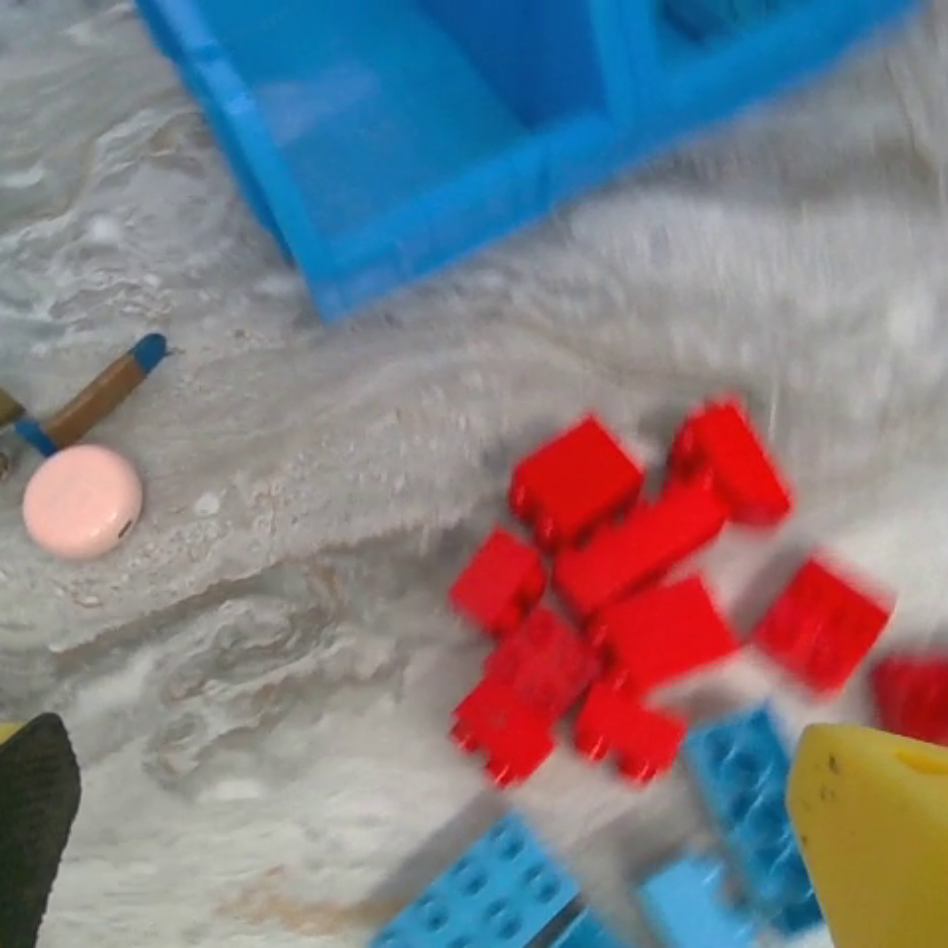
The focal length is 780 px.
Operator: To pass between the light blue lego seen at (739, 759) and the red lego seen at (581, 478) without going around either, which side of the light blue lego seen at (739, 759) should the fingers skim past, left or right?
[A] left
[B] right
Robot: A
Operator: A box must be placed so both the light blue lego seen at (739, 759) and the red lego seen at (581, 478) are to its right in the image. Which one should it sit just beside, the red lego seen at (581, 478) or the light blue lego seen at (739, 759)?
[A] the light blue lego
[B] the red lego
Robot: B
